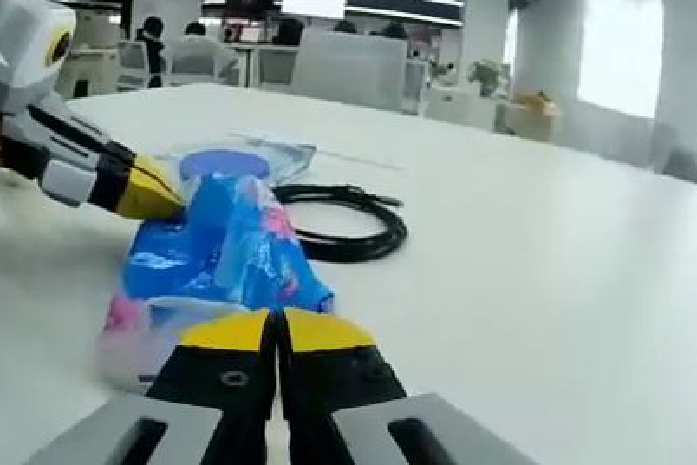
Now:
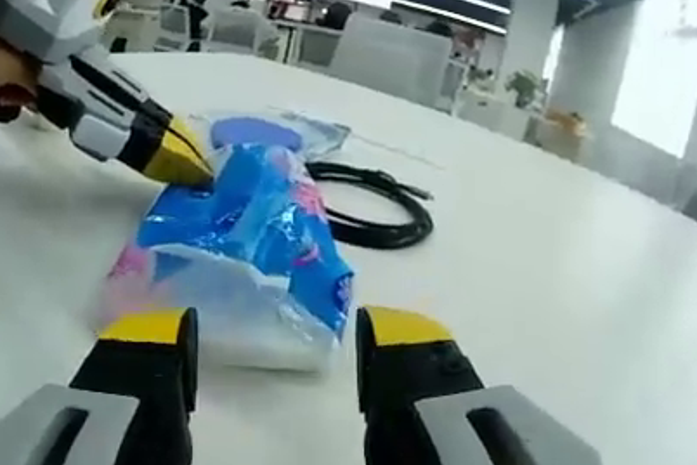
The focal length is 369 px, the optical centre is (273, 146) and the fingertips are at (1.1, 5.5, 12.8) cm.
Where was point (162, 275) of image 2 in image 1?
[157, 323]
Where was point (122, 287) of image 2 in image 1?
[114, 335]
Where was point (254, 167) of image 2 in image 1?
[225, 198]
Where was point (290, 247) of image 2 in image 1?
[272, 282]
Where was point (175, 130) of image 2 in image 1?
[141, 167]
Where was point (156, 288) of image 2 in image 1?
[155, 333]
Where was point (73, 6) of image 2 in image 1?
[24, 55]
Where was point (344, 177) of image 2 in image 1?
[314, 197]
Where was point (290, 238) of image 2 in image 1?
[270, 275]
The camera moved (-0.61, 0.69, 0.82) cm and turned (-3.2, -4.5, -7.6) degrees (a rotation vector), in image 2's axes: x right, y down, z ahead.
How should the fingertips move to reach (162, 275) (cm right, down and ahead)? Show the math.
Match in image 1: (157, 323)
Lens distortion: too large to triangulate
Depth ~ 13.7 cm
Right of the camera ~ -4.5 cm
Down from the camera ~ 5.2 cm
From the fingertips = (right, down, depth) - fingertips = (-4.5, 5.2, 13.7) - (1.1, 5.5, 12.8) = (-5.6, -0.3, 0.9) cm
Between the fingers? no
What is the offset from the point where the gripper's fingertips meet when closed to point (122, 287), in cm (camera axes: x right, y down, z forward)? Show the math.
Match in image 1: (114, 335)
Lens distortion: too large to triangulate
Depth ~ 14.0 cm
Right of the camera ~ -6.5 cm
Down from the camera ~ 6.0 cm
From the fingertips = (right, down, depth) - fingertips = (-6.5, 6.0, 14.0) - (1.1, 5.5, 12.8) = (-7.6, 0.5, 1.2) cm
Between the fingers? no
